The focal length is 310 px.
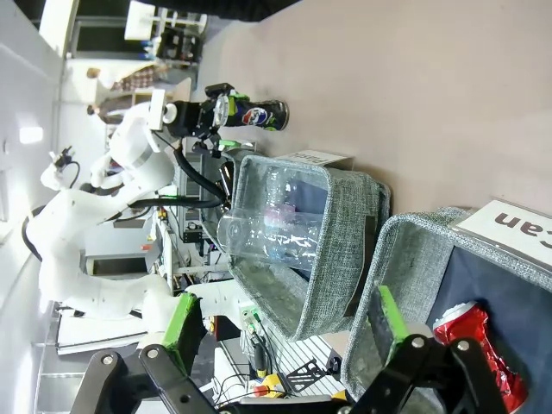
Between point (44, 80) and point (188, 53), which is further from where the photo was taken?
point (188, 53)

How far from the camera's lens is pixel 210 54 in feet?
13.80

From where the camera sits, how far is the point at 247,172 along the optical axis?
0.57 meters

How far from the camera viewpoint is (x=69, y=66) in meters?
3.99

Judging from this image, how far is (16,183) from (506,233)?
13.491 feet

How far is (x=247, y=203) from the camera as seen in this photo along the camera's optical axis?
0.60 metres

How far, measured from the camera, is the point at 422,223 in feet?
0.77

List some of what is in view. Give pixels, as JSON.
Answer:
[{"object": "red can", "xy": [483, 345]}]

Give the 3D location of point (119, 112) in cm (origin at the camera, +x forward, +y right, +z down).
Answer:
(441.5, -251.7, -161.8)

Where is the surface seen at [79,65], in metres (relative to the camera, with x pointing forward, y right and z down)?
(4.078, -3.271, -2.453)

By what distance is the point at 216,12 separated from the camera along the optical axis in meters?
0.68

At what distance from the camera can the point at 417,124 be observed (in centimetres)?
32.8

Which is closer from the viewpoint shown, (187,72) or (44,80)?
(44,80)

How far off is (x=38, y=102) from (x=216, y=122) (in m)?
4.37

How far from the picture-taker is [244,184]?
0.58 metres

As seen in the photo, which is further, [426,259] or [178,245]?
[178,245]

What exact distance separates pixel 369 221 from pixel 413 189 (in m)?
0.07

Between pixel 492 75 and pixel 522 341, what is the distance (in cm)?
25.6
